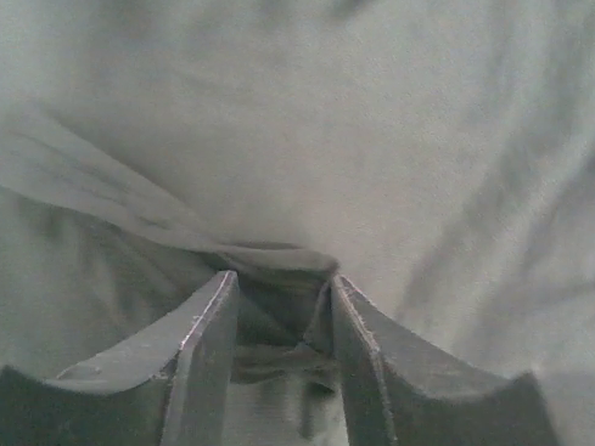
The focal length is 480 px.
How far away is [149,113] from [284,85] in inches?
1.86

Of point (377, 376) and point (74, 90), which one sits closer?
point (377, 376)

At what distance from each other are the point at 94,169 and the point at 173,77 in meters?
0.041

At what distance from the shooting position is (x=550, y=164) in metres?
0.189

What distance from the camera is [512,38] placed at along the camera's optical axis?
18.2 cm

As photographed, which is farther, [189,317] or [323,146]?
[323,146]

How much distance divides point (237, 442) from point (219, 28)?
0.143 meters

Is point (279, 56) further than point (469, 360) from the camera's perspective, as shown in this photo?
No

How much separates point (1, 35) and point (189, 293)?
0.336 ft

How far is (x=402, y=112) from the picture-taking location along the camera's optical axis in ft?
0.578

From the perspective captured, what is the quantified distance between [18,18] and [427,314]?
17.5cm

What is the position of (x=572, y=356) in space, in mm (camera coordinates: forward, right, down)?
(197, 113, 55)

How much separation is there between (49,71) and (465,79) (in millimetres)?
146

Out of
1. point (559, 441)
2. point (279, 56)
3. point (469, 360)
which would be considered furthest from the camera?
point (469, 360)

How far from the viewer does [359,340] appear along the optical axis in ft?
0.310

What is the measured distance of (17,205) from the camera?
14.7 cm

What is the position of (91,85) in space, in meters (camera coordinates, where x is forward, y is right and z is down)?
(0.156, -0.068, -0.045)

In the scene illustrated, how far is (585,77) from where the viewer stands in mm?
189

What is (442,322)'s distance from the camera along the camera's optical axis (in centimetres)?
18.5

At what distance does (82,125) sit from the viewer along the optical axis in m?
0.156

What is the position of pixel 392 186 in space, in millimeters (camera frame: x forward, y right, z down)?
(178, 35, -13)

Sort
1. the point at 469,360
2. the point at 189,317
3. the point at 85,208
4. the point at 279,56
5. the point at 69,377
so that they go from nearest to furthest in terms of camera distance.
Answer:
the point at 69,377
the point at 189,317
the point at 85,208
the point at 279,56
the point at 469,360

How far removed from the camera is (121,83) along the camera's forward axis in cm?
15.7
